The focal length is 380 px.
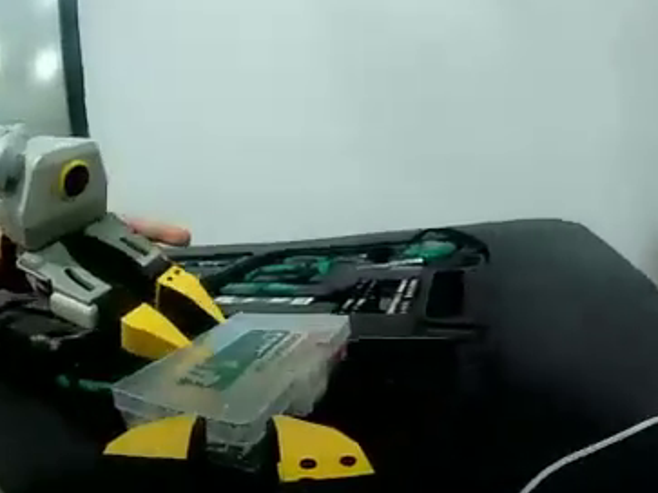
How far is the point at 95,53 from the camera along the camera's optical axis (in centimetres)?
92.5

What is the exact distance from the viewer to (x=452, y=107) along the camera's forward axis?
25.40 inches

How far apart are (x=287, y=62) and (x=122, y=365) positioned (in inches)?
27.22

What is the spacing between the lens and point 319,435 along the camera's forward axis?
96 millimetres

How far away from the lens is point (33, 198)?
177 millimetres

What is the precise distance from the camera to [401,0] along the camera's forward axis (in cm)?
61.7

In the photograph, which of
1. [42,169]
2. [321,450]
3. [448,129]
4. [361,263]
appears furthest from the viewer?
[448,129]

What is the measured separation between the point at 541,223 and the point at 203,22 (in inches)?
32.72

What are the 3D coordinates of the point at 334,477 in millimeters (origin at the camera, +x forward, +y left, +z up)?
(77, -4, -52)

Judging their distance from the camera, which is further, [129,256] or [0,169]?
[129,256]

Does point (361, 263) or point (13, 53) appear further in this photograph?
point (13, 53)

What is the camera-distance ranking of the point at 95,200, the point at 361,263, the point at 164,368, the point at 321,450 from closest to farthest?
the point at 321,450, the point at 164,368, the point at 95,200, the point at 361,263

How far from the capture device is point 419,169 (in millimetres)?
697

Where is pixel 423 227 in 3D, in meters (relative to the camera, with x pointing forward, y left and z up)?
(0.722, -0.182, 0.035)

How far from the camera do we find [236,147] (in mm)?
829

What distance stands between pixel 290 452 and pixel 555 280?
295mm

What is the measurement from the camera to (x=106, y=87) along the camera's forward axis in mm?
937

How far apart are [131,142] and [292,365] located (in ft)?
3.317

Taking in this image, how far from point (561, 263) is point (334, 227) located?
509 mm

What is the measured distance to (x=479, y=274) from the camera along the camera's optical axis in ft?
1.051

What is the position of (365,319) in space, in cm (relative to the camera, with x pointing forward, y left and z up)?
(26.8, -2.7, -5.1)

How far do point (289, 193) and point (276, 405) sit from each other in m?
0.703

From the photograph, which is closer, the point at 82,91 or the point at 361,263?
the point at 361,263
